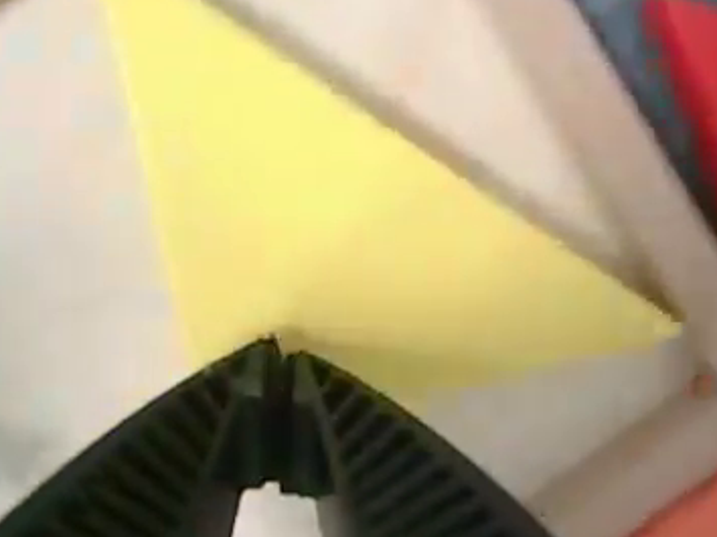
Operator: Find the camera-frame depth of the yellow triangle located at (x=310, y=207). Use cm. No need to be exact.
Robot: Its depth is about 13cm.
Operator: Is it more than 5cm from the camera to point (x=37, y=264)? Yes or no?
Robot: yes
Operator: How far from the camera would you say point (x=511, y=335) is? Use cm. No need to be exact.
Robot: Depth: 14cm.
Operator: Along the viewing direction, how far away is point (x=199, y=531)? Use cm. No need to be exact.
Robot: 10cm or so.
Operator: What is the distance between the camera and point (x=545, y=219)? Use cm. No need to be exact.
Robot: Point (x=545, y=219) sits about 14cm away.
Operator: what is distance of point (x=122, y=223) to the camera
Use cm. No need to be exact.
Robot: 13cm, roughly.
